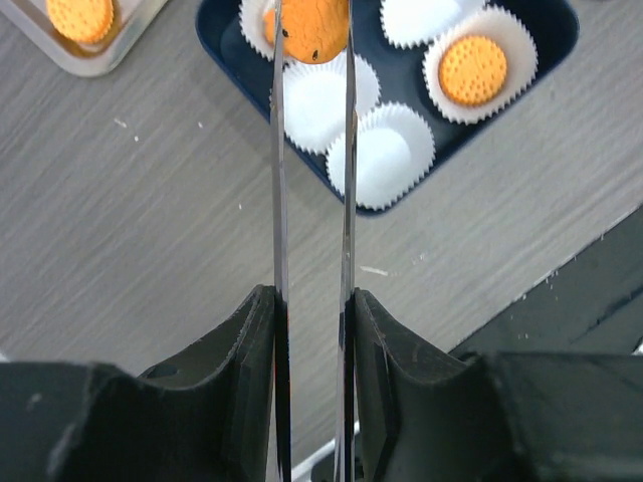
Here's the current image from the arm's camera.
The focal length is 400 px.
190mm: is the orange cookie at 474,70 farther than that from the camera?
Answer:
yep
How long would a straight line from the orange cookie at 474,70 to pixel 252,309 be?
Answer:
263mm
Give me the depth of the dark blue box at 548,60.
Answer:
262mm
